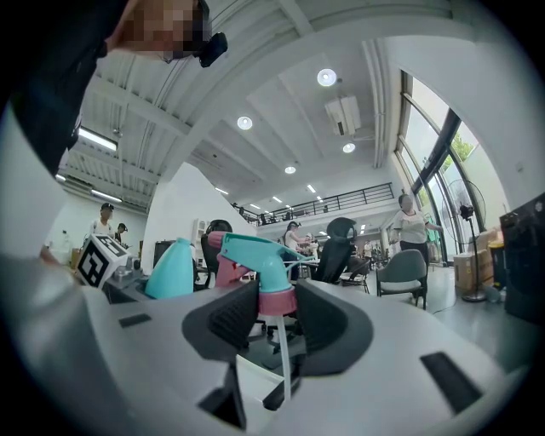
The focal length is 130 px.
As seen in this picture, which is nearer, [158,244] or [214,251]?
[214,251]

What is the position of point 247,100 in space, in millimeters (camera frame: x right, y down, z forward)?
(-751, -2987, 2572)

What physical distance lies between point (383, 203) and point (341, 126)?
3309 millimetres

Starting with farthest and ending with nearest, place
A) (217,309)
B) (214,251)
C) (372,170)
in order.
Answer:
(372,170) > (214,251) > (217,309)

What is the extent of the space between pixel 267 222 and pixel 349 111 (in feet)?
18.904

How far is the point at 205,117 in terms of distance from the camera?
1.142 meters

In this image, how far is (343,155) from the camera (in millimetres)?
4470

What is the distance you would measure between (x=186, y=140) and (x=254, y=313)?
6.916ft

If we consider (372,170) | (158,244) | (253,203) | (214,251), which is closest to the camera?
(214,251)

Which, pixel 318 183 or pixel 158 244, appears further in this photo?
pixel 318 183

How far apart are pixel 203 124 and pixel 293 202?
220.47 inches

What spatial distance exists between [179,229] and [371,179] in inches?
264.14

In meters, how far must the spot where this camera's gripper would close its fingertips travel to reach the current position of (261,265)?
0.013

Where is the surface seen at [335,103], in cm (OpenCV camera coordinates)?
(156.2, -305.1, 260.9)

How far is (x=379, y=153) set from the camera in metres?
3.711

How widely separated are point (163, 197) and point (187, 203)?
2.083ft

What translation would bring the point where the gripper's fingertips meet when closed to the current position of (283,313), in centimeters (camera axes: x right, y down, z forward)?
(1.2, 2.8, -1.4)

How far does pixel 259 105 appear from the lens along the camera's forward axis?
275.4 cm

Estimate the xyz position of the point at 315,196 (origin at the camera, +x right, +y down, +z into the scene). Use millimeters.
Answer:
(1877, -1009, 6056)

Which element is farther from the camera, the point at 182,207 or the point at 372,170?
the point at 372,170

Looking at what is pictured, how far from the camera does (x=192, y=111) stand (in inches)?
46.59

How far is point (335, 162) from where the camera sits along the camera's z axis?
4829mm

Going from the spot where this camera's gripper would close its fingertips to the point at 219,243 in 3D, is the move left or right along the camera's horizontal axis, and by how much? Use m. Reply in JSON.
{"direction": "left", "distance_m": 0.050}

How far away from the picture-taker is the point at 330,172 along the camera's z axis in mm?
4932

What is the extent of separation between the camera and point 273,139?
12.654ft

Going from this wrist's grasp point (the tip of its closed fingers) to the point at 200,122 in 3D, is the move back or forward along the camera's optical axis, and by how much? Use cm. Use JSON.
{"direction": "forward", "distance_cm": 108.4}

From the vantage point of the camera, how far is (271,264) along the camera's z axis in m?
0.106
